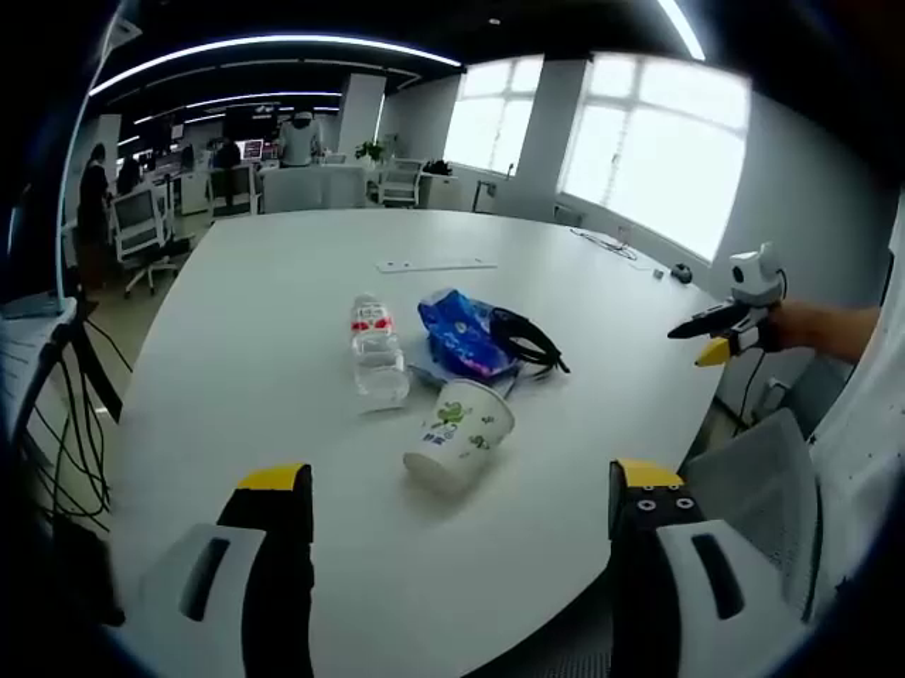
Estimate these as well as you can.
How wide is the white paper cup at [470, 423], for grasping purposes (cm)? 5.7cm
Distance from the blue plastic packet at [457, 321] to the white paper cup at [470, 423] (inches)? 7.4in
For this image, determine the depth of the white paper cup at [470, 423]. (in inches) 8.9in
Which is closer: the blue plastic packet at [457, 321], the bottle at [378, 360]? the bottle
